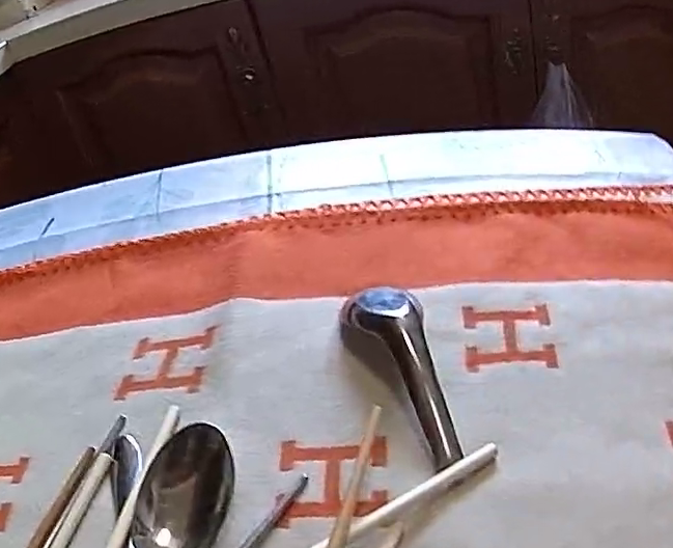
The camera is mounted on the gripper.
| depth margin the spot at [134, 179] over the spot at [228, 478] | 28.8cm |
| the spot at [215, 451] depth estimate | 23.7cm |
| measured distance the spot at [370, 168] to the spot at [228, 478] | 28.7cm |
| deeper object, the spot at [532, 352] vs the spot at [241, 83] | the spot at [241, 83] |
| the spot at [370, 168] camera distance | 46.5cm |
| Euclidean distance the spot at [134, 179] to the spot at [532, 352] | 36.5cm |
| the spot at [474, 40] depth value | 81.4cm |
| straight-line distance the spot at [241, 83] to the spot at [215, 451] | 71.2cm |
